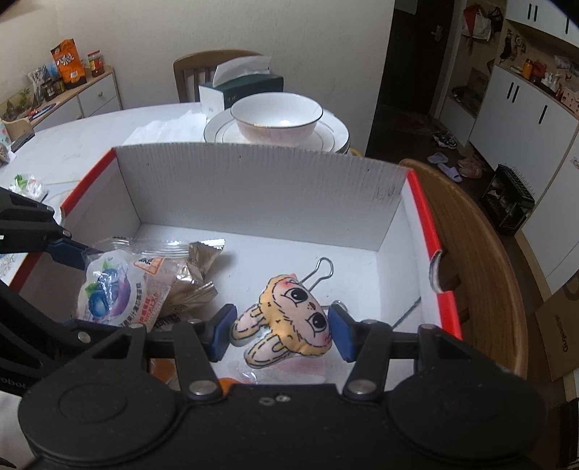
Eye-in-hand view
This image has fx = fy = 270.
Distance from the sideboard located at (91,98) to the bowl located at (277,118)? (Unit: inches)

43.0 inches

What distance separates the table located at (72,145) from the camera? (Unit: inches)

17.6 inches

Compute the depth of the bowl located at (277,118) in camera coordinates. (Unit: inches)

13.3 inches

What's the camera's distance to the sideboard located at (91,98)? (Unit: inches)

32.5 inches

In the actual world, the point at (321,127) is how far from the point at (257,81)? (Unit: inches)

6.7 inches

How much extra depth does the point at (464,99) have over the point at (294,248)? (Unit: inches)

60.6 inches

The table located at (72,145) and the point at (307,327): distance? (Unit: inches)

25.7 inches

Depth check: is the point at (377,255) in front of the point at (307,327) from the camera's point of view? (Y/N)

N

